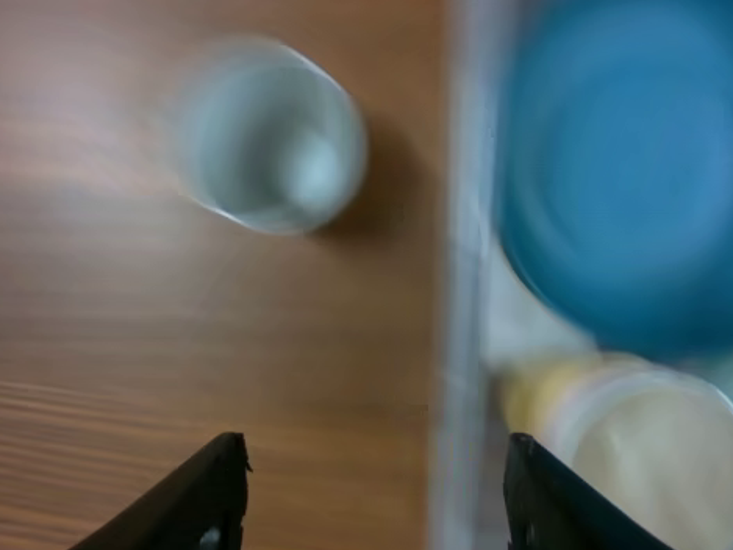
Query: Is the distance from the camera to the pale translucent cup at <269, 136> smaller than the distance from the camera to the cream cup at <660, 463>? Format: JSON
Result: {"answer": false}
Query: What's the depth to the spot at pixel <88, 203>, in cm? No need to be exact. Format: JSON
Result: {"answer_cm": 31}
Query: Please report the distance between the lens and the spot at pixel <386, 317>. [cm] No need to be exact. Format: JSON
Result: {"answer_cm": 31}
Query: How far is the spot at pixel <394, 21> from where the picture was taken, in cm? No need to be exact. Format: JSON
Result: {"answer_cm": 30}
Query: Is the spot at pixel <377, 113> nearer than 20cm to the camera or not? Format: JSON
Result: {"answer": false}
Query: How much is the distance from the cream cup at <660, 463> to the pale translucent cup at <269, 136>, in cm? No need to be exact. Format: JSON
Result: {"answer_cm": 25}
